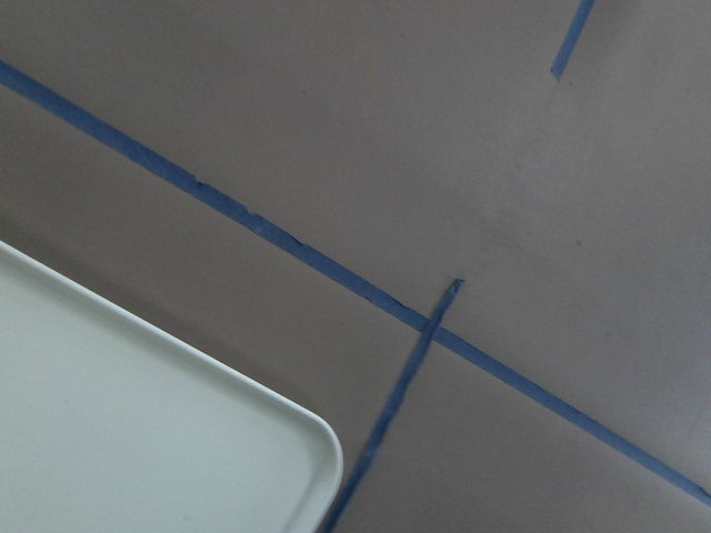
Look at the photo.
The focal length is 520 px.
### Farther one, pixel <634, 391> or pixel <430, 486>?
pixel <634, 391>

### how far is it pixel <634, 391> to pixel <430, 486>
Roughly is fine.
~7 inches

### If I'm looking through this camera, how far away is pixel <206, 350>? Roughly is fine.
~11 inches

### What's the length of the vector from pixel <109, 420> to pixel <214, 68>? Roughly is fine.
~7 inches

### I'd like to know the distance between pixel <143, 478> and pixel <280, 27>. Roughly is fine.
~10 inches

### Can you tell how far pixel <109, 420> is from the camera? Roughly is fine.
~10 inches

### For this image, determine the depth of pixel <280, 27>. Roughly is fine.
~11 inches

